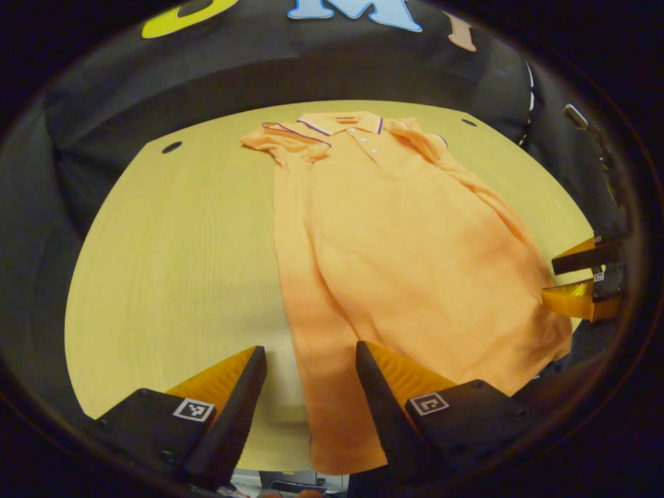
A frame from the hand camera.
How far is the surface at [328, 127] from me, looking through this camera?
37.1 cm
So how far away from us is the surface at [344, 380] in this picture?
14.5 cm
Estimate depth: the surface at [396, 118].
45.7 cm
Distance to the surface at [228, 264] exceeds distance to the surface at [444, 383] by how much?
12.4 cm
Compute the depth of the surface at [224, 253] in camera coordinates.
21.2 cm
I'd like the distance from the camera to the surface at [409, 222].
23.6 cm
